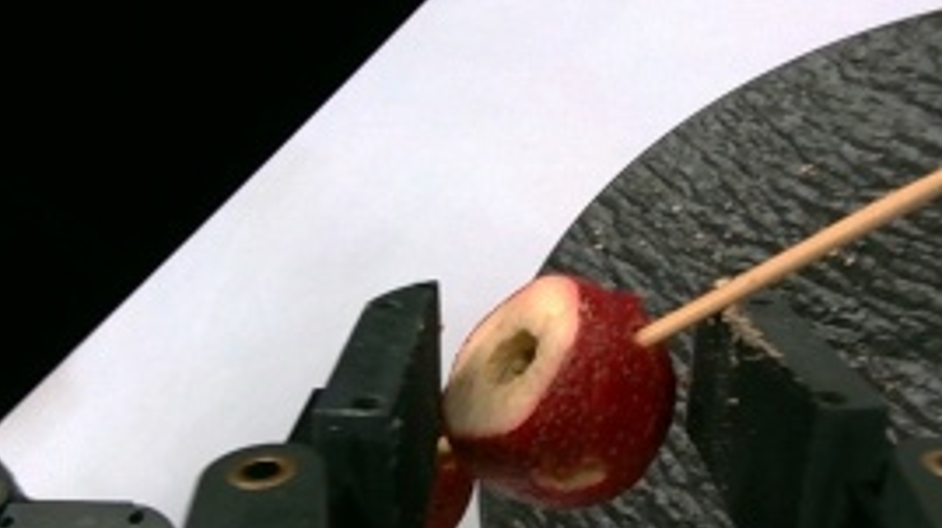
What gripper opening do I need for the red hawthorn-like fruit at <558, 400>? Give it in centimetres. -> Approx. 2.9 cm
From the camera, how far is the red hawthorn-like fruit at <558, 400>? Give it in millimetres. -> Approx. 88 mm
